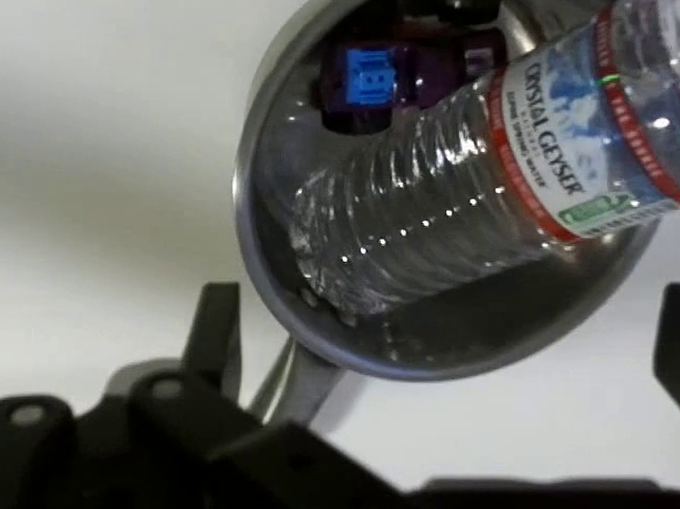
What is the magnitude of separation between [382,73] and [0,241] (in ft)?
0.566

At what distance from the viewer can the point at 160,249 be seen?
0.338m

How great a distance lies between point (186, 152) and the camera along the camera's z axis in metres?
0.320

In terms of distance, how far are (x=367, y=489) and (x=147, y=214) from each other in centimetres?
25.8

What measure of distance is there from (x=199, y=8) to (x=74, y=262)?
12.1cm

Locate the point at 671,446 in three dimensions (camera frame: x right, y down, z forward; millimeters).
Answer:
(197, 114, 477)

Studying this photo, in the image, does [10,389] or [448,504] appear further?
[10,389]

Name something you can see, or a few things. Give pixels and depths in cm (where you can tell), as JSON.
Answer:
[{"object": "water bottle", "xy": [546, 125]}, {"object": "handle", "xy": [293, 383], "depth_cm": 37.2}]

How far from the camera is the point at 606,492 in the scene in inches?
3.87

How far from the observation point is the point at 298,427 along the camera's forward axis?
3.92 inches

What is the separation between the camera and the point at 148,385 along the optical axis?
11.5 cm

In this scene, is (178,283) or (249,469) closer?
(249,469)

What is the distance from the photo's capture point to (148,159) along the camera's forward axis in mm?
317

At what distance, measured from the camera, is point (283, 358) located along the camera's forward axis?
37.4 cm

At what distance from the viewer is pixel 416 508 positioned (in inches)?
3.33

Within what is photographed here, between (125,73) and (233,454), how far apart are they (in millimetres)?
237

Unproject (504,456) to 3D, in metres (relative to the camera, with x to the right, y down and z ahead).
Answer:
(0.093, 0.114, 0.448)

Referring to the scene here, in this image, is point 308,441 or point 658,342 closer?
point 308,441
